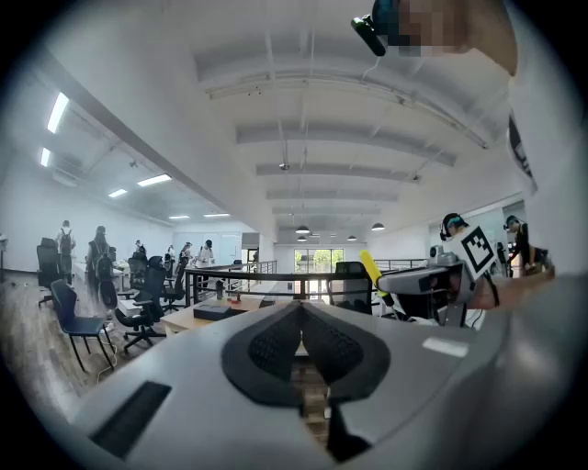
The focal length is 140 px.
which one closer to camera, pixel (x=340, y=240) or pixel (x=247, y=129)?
pixel (x=247, y=129)

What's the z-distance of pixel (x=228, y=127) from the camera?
approximately 2.1 metres

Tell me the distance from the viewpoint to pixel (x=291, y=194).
approximately 5.3 metres

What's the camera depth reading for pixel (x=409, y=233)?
approximately 4.6 metres

